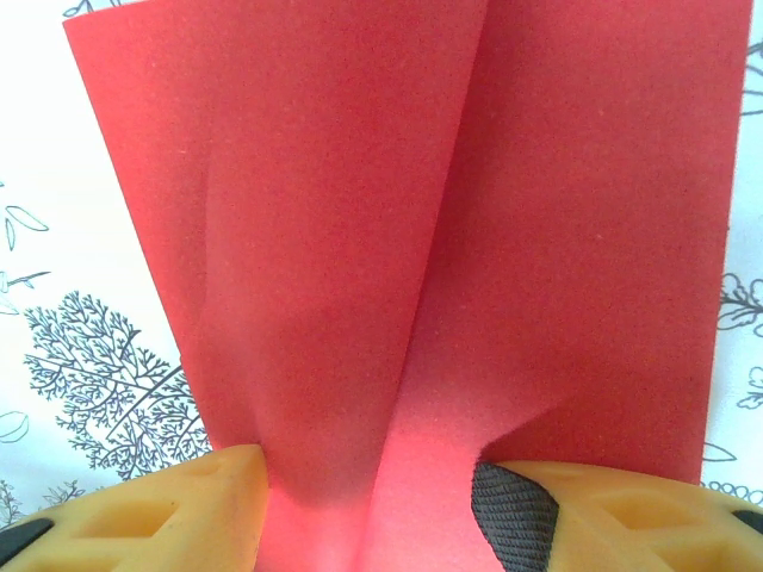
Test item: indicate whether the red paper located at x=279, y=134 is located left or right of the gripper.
left
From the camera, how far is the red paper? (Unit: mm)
61
